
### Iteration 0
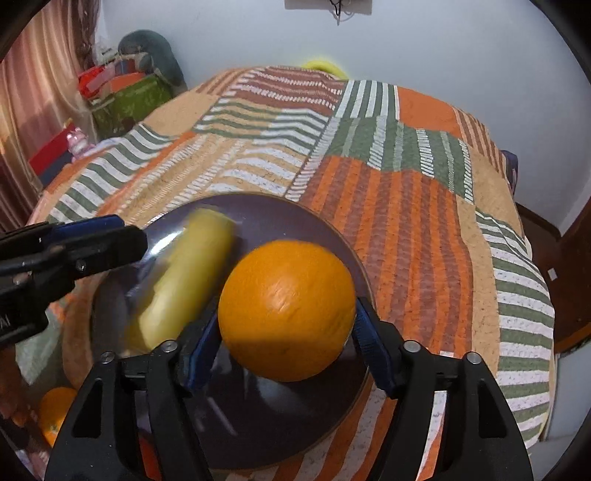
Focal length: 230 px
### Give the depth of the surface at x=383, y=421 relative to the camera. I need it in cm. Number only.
9.9

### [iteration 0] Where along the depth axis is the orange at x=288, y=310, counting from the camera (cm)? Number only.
7.7


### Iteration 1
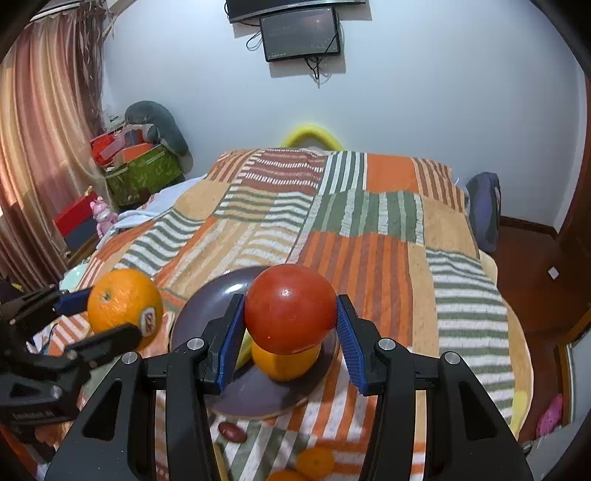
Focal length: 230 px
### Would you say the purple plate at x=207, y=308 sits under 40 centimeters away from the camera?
yep

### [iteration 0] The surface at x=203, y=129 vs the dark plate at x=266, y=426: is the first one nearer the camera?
nope


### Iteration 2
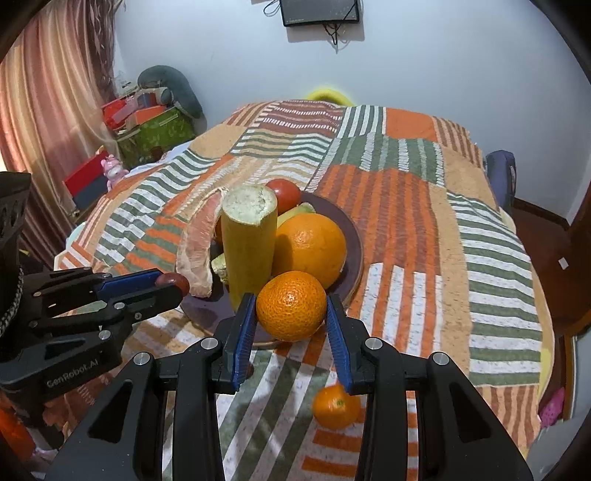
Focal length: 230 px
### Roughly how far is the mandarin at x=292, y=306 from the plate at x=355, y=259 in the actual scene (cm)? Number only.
11.8

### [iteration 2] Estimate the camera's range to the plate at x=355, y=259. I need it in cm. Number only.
20.3

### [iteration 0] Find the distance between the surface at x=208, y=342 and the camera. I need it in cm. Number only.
8.2

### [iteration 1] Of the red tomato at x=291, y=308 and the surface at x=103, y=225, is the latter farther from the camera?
yep

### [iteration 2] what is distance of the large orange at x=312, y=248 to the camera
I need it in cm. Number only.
16.2

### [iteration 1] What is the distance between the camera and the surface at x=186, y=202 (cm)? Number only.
48.0

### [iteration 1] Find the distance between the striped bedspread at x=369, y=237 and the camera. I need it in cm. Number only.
34.0

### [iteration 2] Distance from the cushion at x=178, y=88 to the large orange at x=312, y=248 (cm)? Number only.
162.4

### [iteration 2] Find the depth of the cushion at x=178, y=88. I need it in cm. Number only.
113.4

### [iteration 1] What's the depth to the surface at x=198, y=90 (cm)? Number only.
114.8

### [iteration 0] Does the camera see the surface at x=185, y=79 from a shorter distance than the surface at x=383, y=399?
nope

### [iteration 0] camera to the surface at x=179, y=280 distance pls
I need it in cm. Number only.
11.5

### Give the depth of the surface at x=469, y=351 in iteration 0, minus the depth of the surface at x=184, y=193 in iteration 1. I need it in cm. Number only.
-38.6

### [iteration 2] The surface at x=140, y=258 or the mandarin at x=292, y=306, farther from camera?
surface at x=140, y=258

